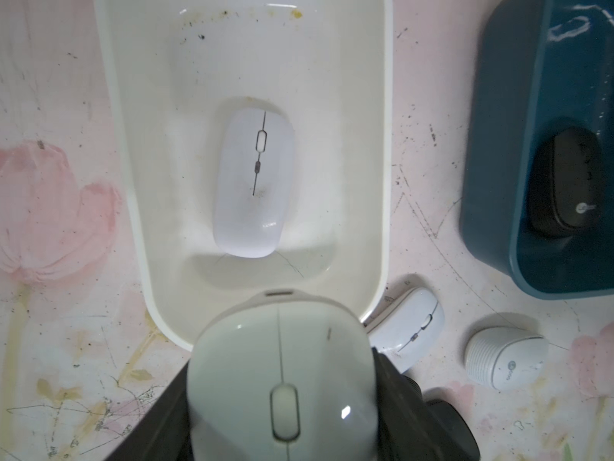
Of the surface at (231,241) and the white mouse at (283,403), is the latter farther from the camera?
A: Yes
B: No
Answer:
B: No
Of the surface at (434,72) and the white tub at (383,160), is the latter farther from the camera?
A: No
B: Yes
Answer:
A: No
Of the surface at (31,77) and the surface at (115,25), is the latter farther from the camera?
A: Yes
B: No
Answer:
B: No
Of the surface at (407,210) and the surface at (283,153), is the latter farther from the camera?
A: No
B: Yes
Answer:
A: No
distance from camera to the surface at (78,292)?
A: 20.5 cm
B: 10.4 cm
Answer:
A: 20.5 cm
